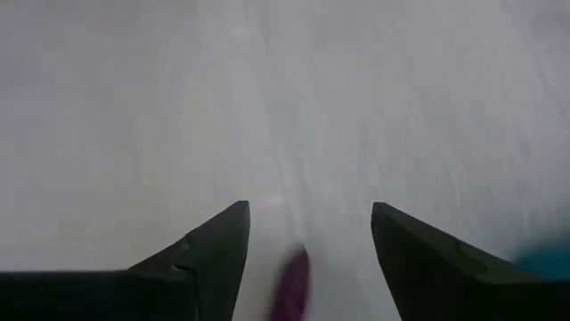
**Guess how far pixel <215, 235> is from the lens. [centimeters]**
roughly 7.4 cm

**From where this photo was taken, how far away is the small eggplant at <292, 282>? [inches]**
roughly 5.7 in

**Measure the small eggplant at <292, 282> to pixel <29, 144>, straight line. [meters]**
roughly 0.161 m

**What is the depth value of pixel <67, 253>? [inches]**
roughly 5.6 in

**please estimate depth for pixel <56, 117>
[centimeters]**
roughly 16.5 cm

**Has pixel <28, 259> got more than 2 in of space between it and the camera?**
yes

